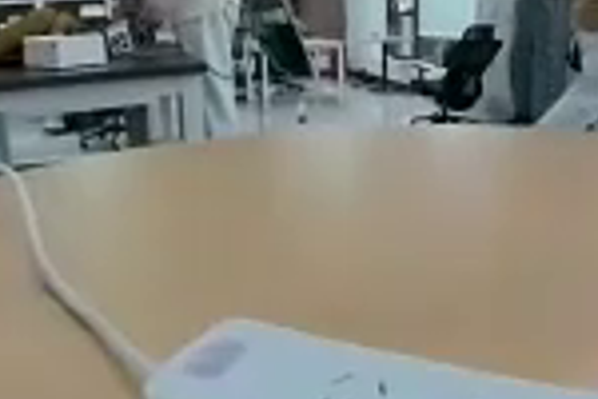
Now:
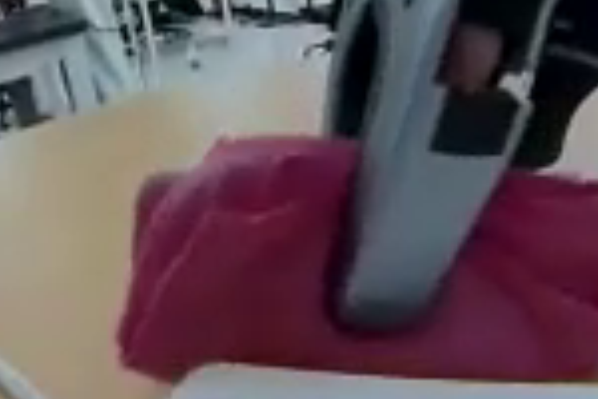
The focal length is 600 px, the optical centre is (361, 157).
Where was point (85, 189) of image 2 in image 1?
[191, 199]
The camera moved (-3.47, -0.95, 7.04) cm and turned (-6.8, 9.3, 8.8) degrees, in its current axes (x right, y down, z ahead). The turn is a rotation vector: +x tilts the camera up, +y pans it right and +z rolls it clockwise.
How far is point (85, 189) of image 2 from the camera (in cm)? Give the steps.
Match in image 1: (191, 199)
Lens distortion: too large to triangulate
Depth by eye: about 35.3 cm
